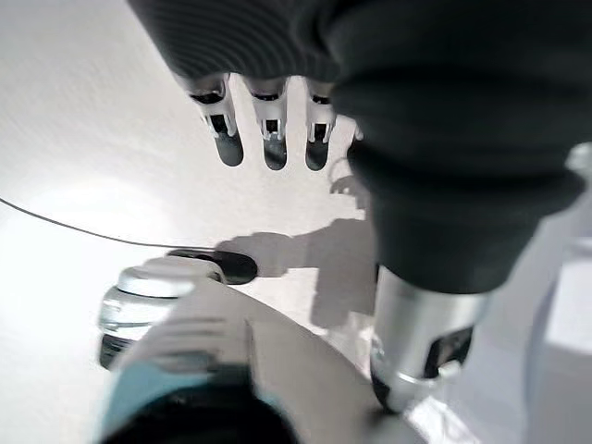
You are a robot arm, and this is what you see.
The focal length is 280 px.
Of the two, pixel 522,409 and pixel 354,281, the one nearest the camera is pixel 522,409.
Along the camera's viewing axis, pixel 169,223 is 59.5 cm out.
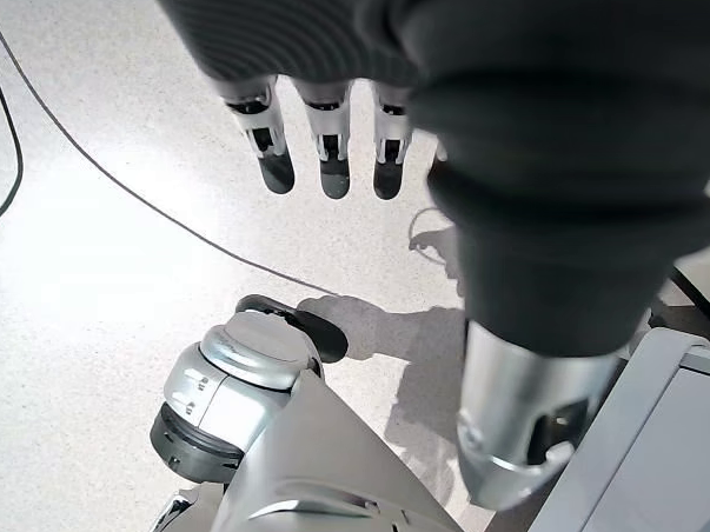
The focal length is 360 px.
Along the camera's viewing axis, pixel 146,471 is 53.1 cm out.
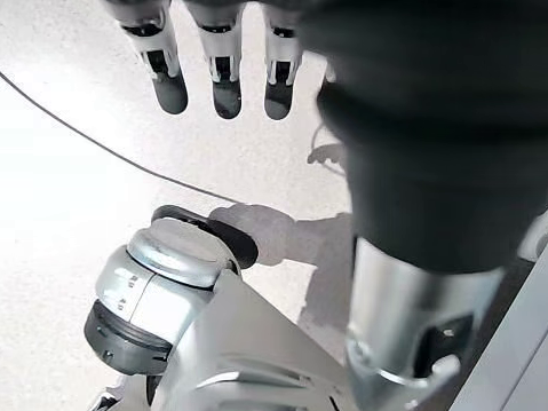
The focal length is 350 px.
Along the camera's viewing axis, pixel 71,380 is 54.3 cm out.
